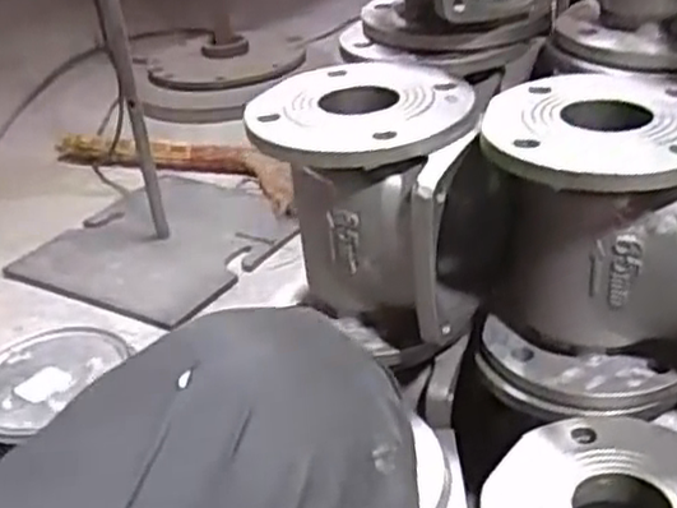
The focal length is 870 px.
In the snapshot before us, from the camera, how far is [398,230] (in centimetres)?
63.7

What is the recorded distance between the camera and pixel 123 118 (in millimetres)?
1478

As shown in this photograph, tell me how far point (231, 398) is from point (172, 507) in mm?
39

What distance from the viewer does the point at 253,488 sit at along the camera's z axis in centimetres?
28.3

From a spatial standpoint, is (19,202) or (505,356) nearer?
(505,356)

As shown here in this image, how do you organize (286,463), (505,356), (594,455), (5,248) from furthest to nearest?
(5,248) → (505,356) → (594,455) → (286,463)

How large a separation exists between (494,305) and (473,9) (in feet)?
0.800

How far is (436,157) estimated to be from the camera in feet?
2.027

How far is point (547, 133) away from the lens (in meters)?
0.602

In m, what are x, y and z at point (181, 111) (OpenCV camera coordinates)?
(-0.302, -0.274, 1.697)

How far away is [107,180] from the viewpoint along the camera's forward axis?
1.541 metres

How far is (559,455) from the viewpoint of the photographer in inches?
24.30

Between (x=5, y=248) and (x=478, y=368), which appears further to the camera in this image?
(x=5, y=248)

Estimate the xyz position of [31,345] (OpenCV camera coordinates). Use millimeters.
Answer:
(-297, 88, 854)

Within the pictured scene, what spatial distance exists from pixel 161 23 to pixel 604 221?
1.657 meters

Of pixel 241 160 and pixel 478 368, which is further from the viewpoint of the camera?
pixel 241 160

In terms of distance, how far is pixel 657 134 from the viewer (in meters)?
0.571

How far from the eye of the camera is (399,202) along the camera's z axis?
0.630 meters

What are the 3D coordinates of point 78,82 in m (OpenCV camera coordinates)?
(-0.545, -0.359, 1.851)

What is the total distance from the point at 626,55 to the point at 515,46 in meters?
0.106

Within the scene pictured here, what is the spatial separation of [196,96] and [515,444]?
1.207 m

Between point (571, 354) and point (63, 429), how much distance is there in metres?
0.459

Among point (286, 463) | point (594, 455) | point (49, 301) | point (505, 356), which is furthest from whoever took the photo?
point (49, 301)
